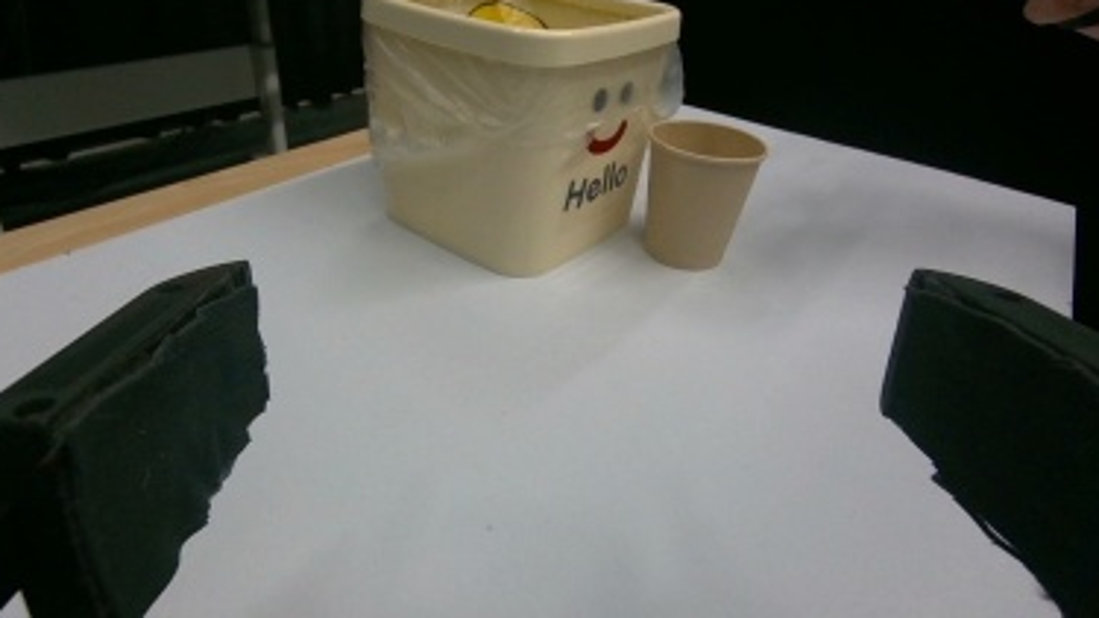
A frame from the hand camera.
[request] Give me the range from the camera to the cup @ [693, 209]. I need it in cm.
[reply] About 39.4 centimetres from the camera.
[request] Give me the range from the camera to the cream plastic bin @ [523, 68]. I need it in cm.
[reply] About 33.0 centimetres from the camera.
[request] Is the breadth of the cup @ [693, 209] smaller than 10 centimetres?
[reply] Yes.
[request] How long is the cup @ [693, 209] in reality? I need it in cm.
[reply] It comes to about 10.0 centimetres.
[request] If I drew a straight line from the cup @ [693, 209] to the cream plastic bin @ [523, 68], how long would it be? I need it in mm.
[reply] Just about 141 millimetres.
